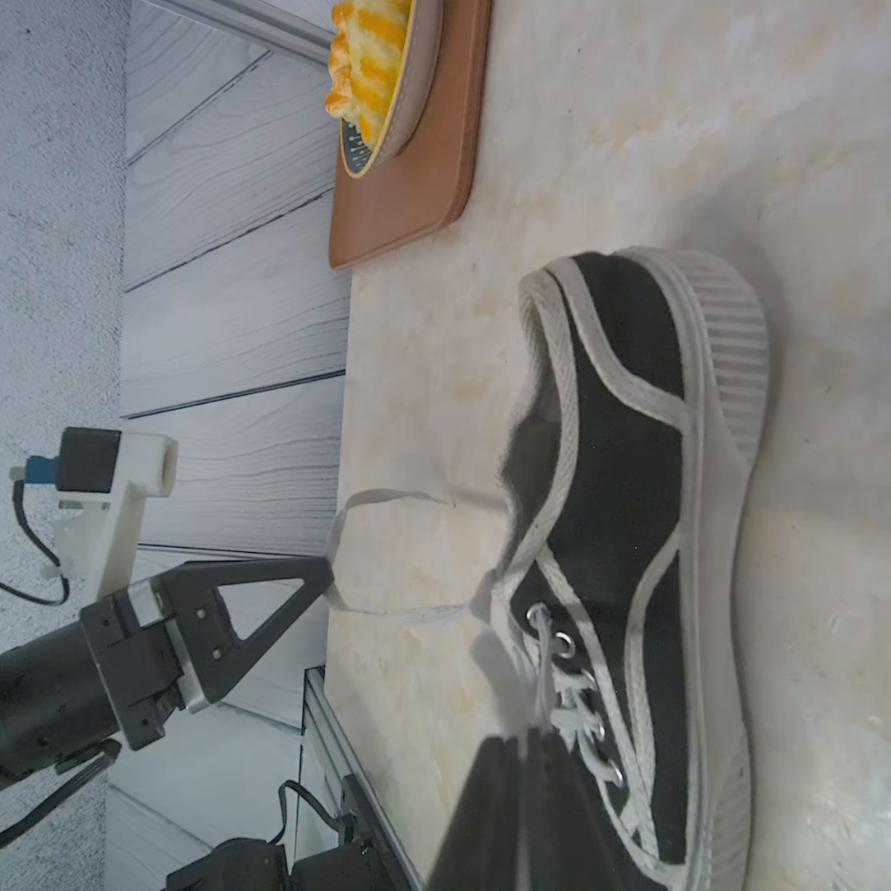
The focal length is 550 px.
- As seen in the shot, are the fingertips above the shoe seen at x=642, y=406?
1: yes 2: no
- 2
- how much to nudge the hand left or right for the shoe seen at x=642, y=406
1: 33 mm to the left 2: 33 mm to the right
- 2
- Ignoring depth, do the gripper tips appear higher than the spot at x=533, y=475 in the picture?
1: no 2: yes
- 1
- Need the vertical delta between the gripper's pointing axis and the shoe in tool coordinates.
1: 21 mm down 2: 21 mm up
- 2
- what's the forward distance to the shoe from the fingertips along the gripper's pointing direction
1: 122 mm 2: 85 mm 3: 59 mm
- 2
